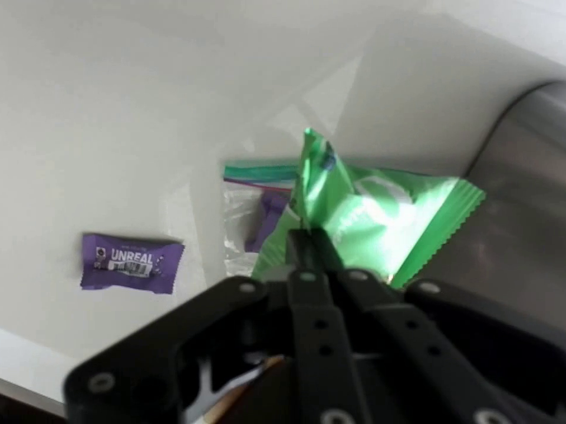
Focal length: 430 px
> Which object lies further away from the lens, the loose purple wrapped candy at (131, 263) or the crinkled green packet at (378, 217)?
The loose purple wrapped candy sits farther back.
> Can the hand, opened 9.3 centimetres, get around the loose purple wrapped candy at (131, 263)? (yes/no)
yes
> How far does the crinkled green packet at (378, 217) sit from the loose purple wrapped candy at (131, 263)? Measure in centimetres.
It comes to 20.8 centimetres.
